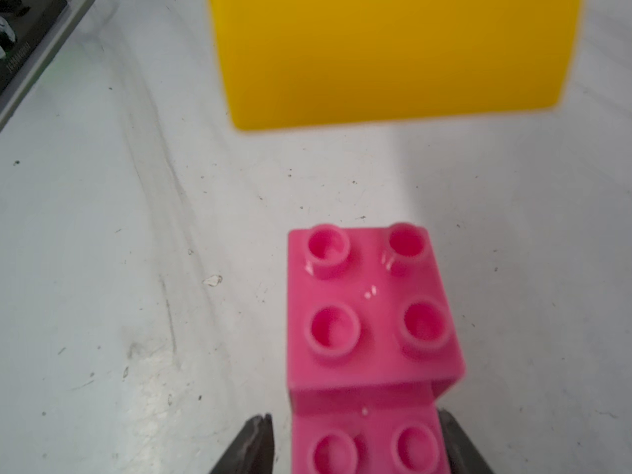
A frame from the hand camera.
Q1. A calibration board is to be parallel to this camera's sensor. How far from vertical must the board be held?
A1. 54°.

